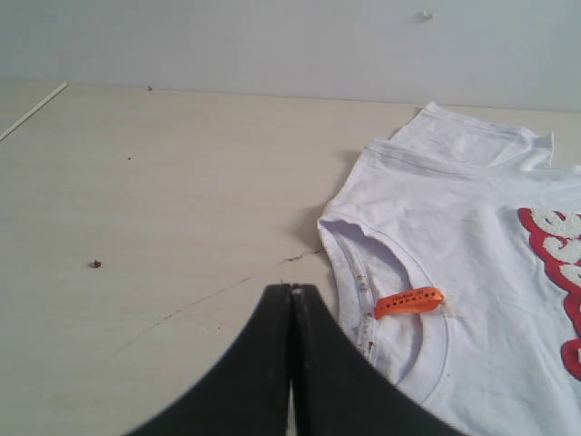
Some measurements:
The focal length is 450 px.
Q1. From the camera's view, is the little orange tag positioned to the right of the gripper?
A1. yes

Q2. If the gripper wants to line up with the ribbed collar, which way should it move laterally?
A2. right

